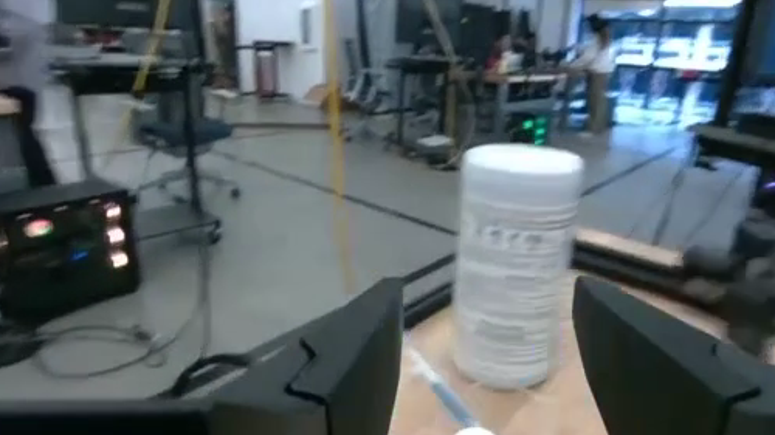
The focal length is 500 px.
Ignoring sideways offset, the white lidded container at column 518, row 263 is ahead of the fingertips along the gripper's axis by 0.29 m.
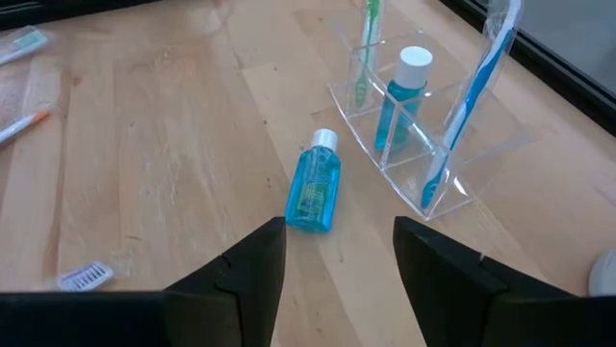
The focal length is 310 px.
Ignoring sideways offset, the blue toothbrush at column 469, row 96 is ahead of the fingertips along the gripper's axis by 0.12 m.
